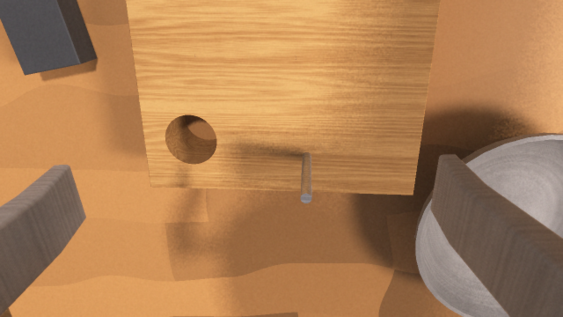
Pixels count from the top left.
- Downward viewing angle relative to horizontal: 67°
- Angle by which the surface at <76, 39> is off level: 89°
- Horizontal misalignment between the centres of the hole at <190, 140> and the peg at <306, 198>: 7.3cm
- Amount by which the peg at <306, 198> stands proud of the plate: 5.5cm
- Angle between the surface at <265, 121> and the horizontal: 0°
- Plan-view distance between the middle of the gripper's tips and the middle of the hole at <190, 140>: 6.9cm
